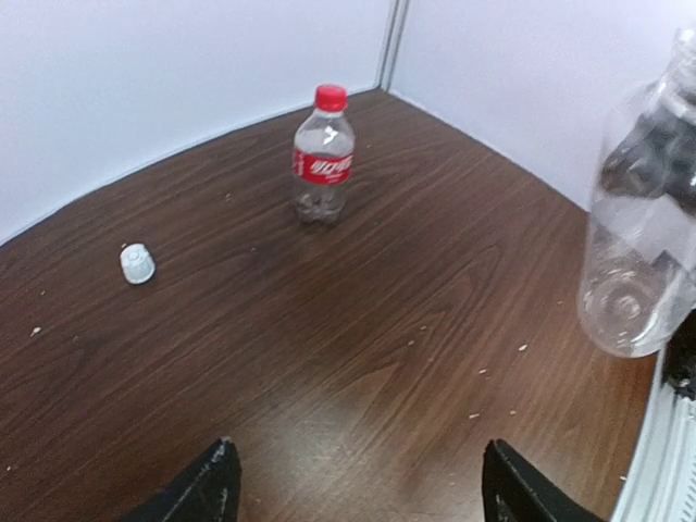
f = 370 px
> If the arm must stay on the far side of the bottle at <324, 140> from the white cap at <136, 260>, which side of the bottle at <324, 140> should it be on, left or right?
right
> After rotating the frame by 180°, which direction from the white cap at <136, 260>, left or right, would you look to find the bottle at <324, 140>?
left
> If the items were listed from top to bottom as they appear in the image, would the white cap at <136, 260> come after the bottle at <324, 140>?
yes
